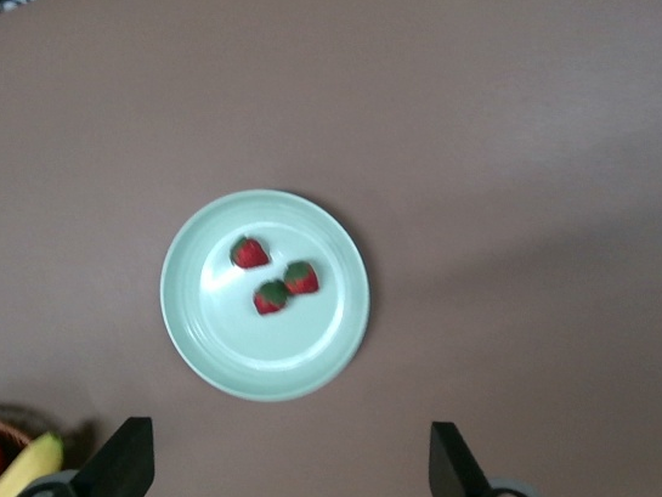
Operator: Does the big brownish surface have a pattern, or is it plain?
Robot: Plain, with no pattern
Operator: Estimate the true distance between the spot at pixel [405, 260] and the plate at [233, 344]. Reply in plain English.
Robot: Straight-line distance, the spot at pixel [405, 260] to the plate at [233, 344]: 18.8 centimeters.
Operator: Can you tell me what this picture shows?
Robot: A robot's gripper camera looks down at a pale green plate holding three strawberries on a brownish surface, with a banana and part of a basket at the lower left.
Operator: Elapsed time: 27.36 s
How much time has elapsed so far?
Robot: 27.36 seconds have elapsed.
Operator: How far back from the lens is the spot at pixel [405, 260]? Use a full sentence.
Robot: By my estimate, the spot at pixel [405, 260] is 45.4 centimeters from the camera.
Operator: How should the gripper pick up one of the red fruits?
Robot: Close the fingers gently around one strawberry so it isn't squashed and the others aren't knocked.
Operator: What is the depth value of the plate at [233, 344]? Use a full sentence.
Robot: The camera depth at the plate at [233, 344] is 46.4 centimeters.
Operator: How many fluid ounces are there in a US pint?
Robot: 16 US fluid ounces
